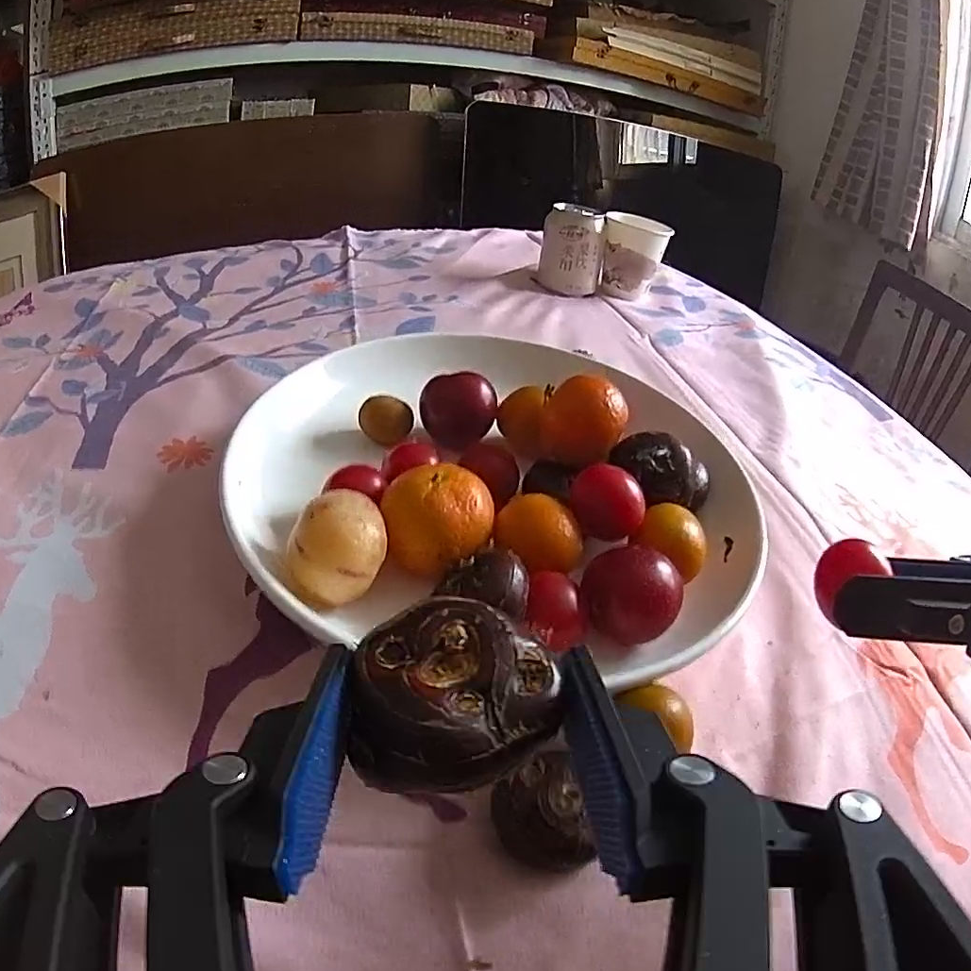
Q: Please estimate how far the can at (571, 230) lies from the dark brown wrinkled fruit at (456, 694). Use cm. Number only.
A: 53.6
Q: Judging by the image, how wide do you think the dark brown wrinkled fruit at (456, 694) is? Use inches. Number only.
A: 1.5
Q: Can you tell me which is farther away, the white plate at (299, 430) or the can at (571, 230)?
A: can
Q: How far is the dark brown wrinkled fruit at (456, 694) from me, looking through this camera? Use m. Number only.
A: 0.102
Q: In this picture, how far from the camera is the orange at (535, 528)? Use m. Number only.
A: 0.225
